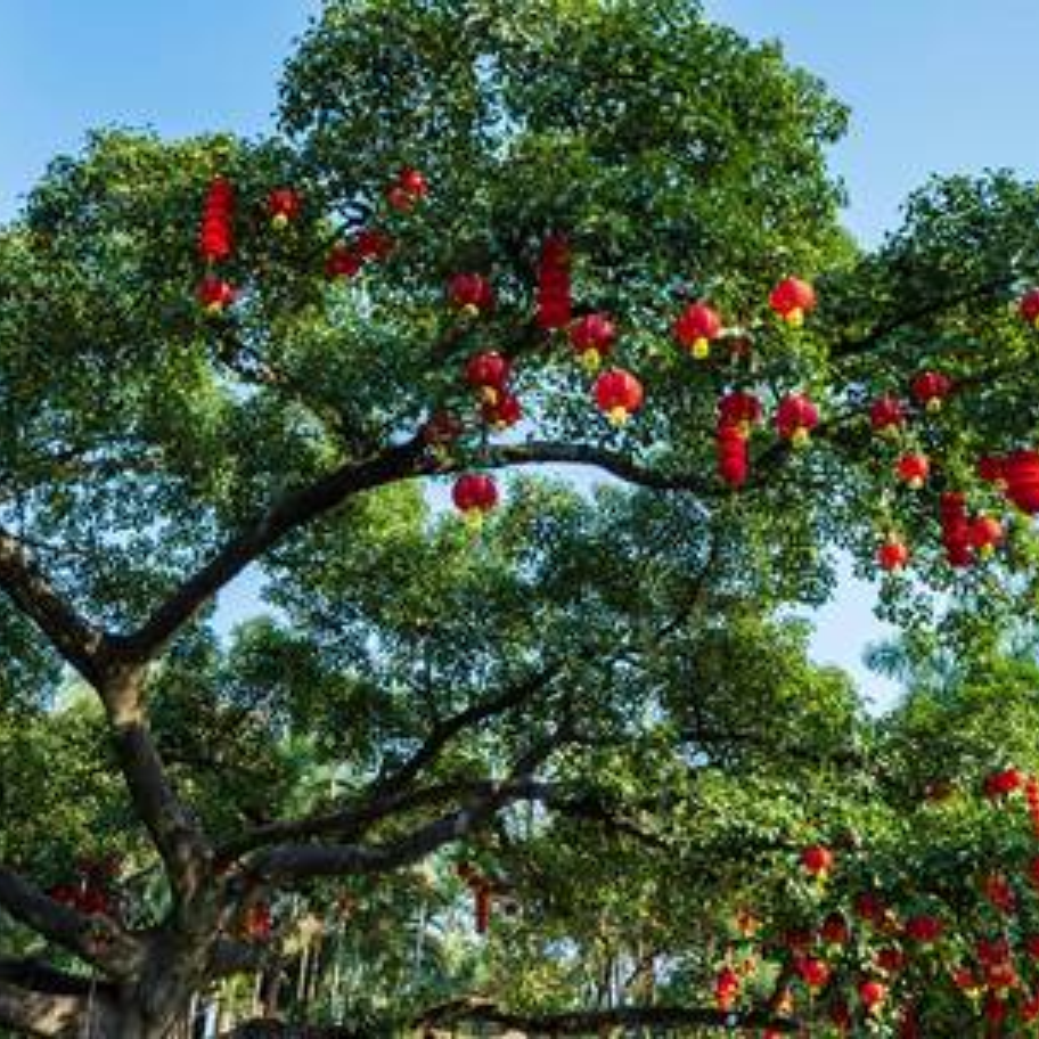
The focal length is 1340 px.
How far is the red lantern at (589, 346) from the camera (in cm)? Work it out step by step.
Endpoints: (593, 313), (593, 372)
Physical size ≈ 27.3 cm
Size in the image = 372 − 313 = 59 px
Depth = focal length × physical size ÷ size in the image = 1340 × 27.3 ÷ 59 = 620.0 cm
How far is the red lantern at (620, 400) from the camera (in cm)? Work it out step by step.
Endpoints: (599, 373), (636, 412)
Physical size ≈ 23.7 cm
Size in the image = √((636 − 599)² + (412 − 373)²) = 54 px
Depth = focal length × physical size ÷ size in the image = 1340 × 23.7 ÷ 54 = 588.1 cm
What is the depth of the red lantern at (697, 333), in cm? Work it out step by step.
Endpoints: (697, 302), (697, 358)
Physical size ≈ 25.0 cm
Size in the image = 358 − 302 = 56 px
Depth = focal length × physical size ÷ size in the image = 1340 × 25.0 ÷ 56 = 598.2 cm
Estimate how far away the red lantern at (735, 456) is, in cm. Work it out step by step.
Endpoints: (733, 424), (732, 488)
Physical size ≈ 30.9 cm
Size in the image = √((733 − 732)² + (488 − 424)²) = 64 px
Depth = focal length × physical size ÷ size in the image = 1340 × 30.9 ÷ 64 = 647.0 cm
